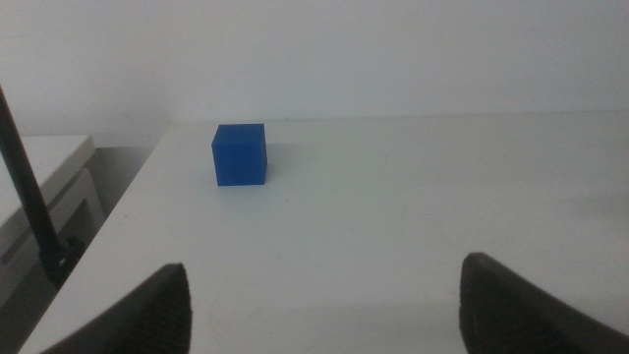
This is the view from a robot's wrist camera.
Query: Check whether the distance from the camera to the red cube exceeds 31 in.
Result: The camera can't see the red cube from here.
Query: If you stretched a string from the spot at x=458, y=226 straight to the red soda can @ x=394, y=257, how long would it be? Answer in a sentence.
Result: I don't see any red soda can in this image.
